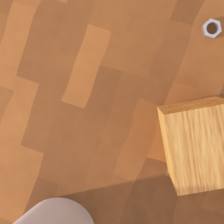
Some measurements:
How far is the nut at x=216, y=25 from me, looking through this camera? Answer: 25.7 centimeters.
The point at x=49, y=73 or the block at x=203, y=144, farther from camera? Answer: The point at x=49, y=73.
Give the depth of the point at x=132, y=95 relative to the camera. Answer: 27.1 centimeters.
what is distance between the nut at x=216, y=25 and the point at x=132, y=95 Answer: 8.3 centimeters.
